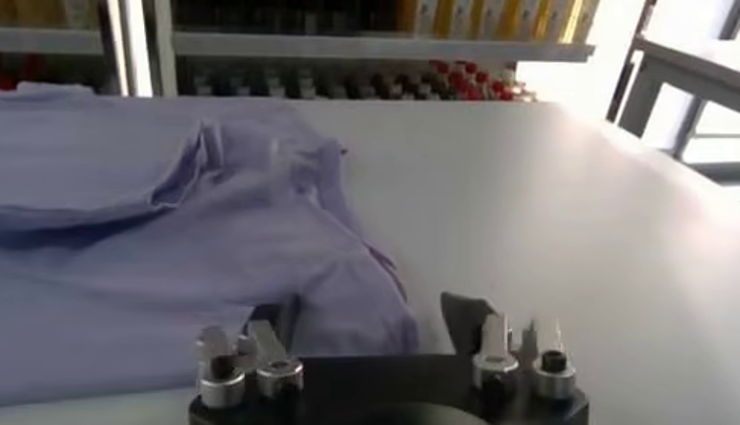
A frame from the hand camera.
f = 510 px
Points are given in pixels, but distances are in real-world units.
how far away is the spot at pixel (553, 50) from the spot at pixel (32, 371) 1.116m.
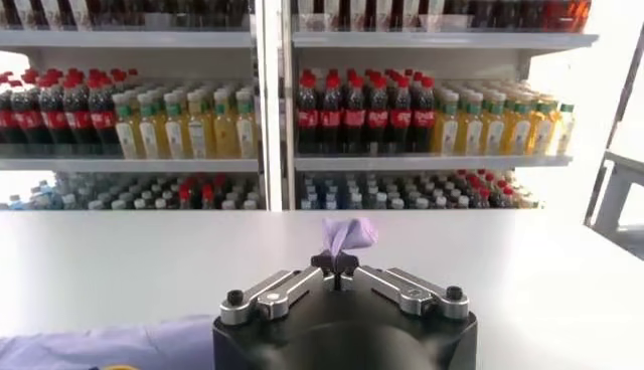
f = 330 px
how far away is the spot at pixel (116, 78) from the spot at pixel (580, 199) 1.535m.
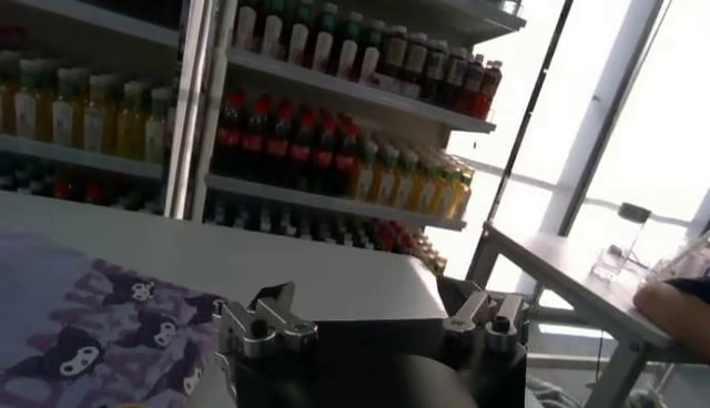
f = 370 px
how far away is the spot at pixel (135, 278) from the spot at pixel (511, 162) 1.094m.
